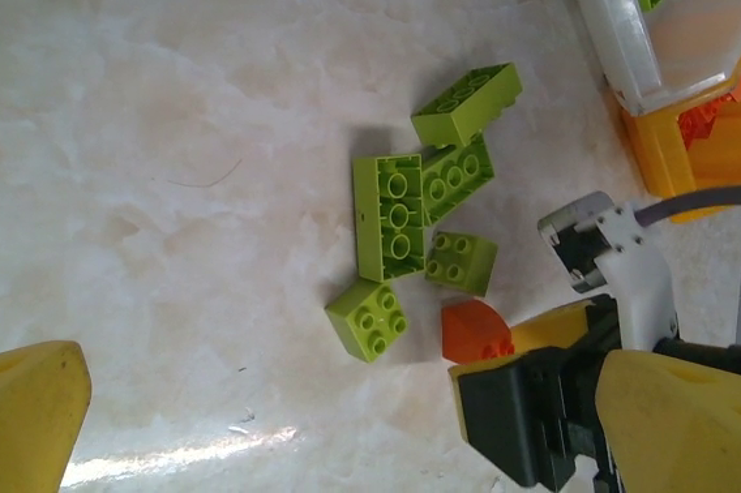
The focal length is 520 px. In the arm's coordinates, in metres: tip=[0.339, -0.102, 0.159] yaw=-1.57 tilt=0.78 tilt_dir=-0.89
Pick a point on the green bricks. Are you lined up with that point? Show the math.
Green bricks: pixel (389, 209)
Where the gripper would land if lowered vertically: (125, 267)
Offset right in the image ≈ 0.123 m
Offset up in the image ≈ 0.022 m
Image right, in the arm's axes = (cos(yaw), sin(yaw)) = (cos(-1.57), sin(-1.57)) = (0.001, -1.000)
Image up, in the arm's axes = (-sin(yaw), cos(yaw)) = (1.000, 0.001)
Move = offset right × image right + offset up × image up = 0.123 × (0.001, -1.000) + 0.022 × (1.000, 0.001) = (0.022, -0.123) m
Target = tip + move = (0.339, -0.102) + (0.022, -0.123) = (0.361, -0.225) m
Distance to move = √(0.022² + (-0.123)²) = 0.125 m
Lined up (within 0.02 m)? 0.125 ≥ 0.02, so no
